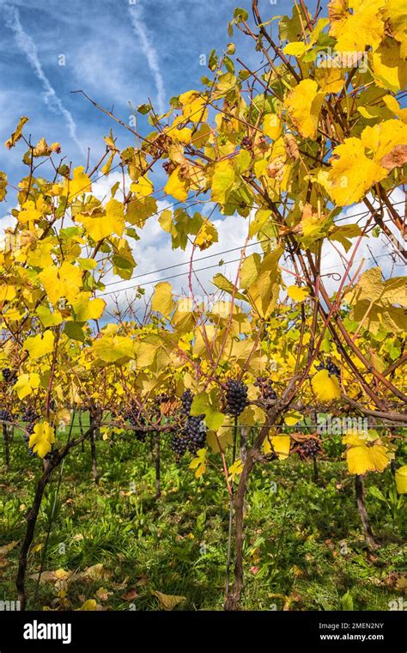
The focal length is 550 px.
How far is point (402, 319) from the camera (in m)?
1.116
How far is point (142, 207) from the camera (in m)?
1.330
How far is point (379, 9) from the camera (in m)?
0.890
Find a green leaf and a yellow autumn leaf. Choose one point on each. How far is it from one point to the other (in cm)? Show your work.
Green leaf: pixel (208, 409), depth ≈ 134.1 cm
Yellow autumn leaf: pixel (352, 173), depth ≈ 87.2 cm
Gap across the image ≈ 50.2 cm
Depth gap = 134.1 − 87.2 = 46.9 cm
Straight-line distance = √(gap across the image² + depth gap²) = √(50.2² + 46.9²) = 68.7 cm
